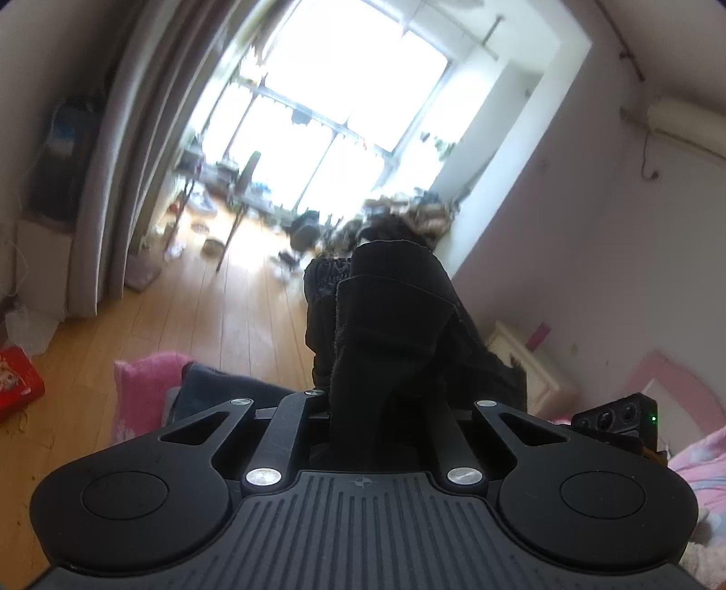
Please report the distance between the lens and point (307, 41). Roughly 205 centimeters.
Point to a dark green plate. The camera can't see the dark green plate from here.
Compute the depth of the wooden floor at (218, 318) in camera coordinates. Roughly 137 centimeters.
